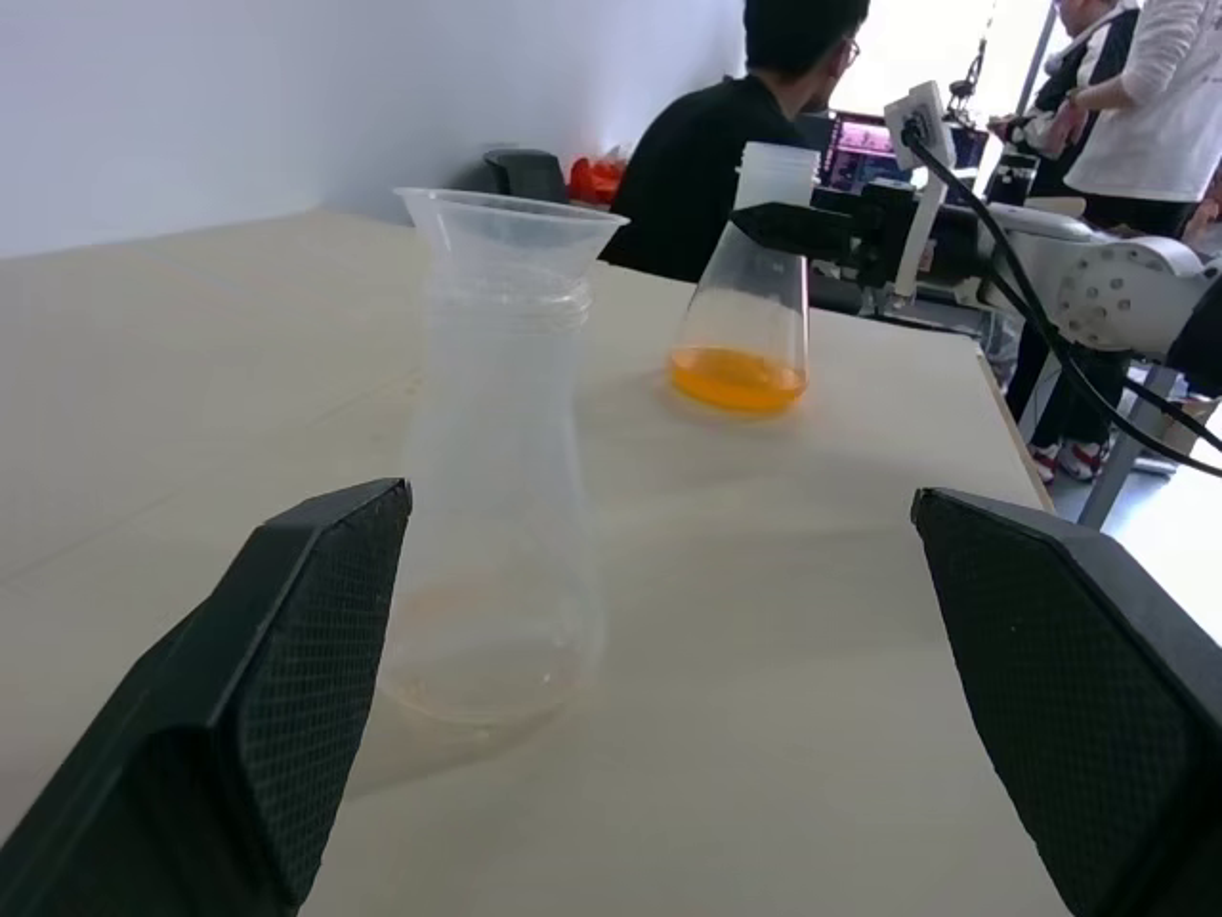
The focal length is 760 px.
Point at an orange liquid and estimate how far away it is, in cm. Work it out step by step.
Position in the image: (736, 381)
Opposite edges: (670, 367), (801, 393)
Apparent size = √((801 − 670)² + (393 − 367)²) = 134 px
Real size ≈ 8.2 cm
Depth = focal length × real size ÷ apparent size = 760 × 8.2 ÷ 134 = 46.5 cm
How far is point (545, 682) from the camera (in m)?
0.24
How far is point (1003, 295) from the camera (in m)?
0.39
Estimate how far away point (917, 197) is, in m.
0.39
